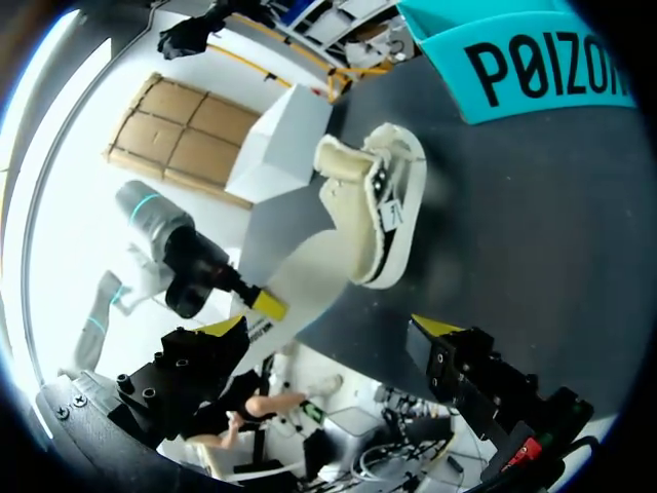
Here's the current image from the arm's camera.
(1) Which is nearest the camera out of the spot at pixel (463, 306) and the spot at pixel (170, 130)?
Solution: It looks like the spot at pixel (463, 306) is nearer.
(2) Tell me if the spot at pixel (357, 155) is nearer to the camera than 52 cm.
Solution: Yep.
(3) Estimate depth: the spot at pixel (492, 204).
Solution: Its depth is about 20.4 cm.
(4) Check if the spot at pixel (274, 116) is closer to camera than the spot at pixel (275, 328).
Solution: Nope.
